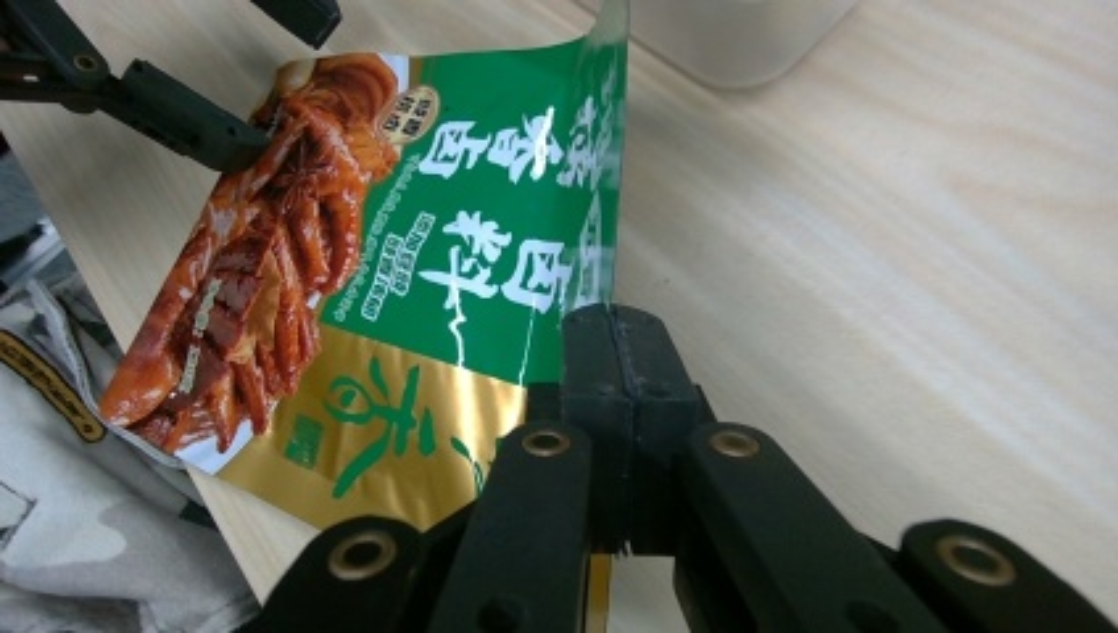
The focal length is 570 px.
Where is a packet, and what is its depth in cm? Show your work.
Position in the image: (396, 251)
Edges: (272, 503), (515, 50)
Size in the image = sqrt((515 - 272)^2 + (503 - 50)^2) = 514 px
Real size: about 18.2 cm
Depth = focal length * real size / size in the image = 570 * 18.2 / 514 = 20.2 cm
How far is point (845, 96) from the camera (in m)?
0.181
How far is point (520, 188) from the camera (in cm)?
19.1
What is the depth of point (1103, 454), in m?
0.139
